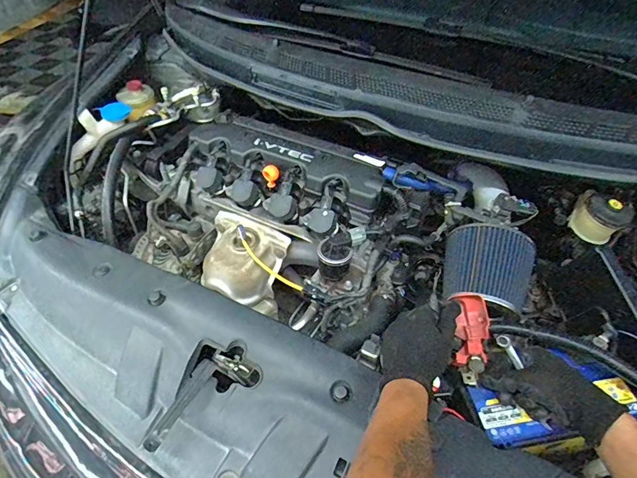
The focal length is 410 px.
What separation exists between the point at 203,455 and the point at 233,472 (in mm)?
50

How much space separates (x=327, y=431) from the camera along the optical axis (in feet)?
1.739

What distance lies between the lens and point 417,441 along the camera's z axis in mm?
395

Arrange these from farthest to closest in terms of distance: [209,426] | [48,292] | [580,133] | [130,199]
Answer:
[130,199] > [48,292] > [580,133] > [209,426]

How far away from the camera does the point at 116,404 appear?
609mm

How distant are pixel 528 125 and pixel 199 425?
68.4 cm

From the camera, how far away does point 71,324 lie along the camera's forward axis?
26.78 inches

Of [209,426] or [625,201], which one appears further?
[625,201]

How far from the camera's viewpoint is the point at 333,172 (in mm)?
766

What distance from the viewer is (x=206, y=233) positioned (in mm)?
868

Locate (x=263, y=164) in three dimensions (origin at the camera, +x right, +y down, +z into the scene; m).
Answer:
(-0.112, -0.151, 0.832)

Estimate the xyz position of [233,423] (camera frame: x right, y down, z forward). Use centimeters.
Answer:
(-11.6, 25.2, 55.9)

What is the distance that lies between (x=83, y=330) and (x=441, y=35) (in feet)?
2.744

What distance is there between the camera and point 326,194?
2.508ft

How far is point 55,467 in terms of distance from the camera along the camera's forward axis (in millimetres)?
679

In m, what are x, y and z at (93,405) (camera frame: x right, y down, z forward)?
(-0.338, 0.251, 0.618)

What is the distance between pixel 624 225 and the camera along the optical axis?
26.00 inches

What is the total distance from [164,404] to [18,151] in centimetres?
62.0

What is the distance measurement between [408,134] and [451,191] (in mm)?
127

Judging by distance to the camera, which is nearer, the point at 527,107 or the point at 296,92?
the point at 527,107

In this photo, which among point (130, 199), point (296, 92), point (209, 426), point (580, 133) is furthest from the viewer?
point (130, 199)

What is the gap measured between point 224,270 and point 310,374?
0.289m

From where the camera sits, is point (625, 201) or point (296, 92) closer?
point (625, 201)
